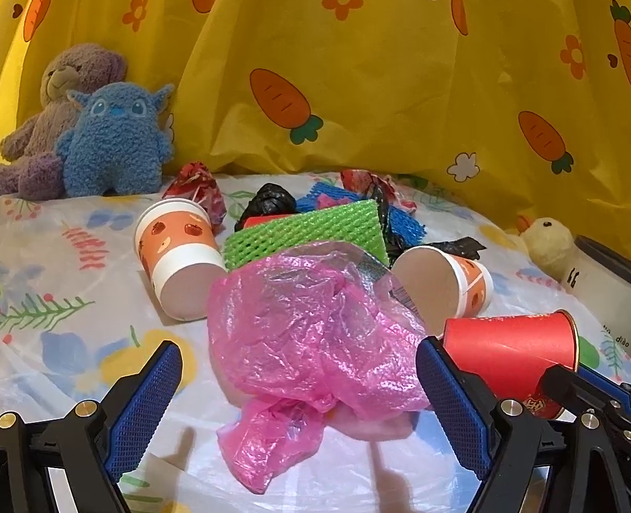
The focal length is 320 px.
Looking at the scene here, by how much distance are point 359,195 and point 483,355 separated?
1.039ft

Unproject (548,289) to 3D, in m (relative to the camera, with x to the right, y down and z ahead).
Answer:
(0.318, 0.043, 0.347)

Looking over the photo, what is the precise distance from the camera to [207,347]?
0.196 meters

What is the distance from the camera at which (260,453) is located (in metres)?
0.130

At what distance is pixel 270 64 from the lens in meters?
0.485

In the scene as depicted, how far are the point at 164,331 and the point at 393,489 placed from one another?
176mm

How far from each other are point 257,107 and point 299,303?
0.463 m

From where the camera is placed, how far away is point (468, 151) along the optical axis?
1.647ft

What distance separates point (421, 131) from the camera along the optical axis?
0.490 meters

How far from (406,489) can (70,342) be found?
227 mm

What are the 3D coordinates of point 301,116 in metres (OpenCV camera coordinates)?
(-0.024, -0.257, 0.542)

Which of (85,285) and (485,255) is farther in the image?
(485,255)

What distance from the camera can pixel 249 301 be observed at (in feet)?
0.556

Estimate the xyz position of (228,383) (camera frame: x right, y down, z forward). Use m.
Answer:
(-0.051, 0.075, 0.173)

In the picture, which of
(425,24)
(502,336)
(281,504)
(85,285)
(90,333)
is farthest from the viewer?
(425,24)

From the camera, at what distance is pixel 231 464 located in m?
0.125

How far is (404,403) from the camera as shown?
0.453 ft

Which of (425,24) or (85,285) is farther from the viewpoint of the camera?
(425,24)

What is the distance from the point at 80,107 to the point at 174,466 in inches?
20.72

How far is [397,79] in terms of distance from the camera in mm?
447

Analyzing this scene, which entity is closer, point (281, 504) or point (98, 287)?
point (281, 504)

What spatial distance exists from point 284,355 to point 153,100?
1.588ft

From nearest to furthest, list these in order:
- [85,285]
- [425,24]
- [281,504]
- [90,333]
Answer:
[281,504] → [90,333] → [85,285] → [425,24]
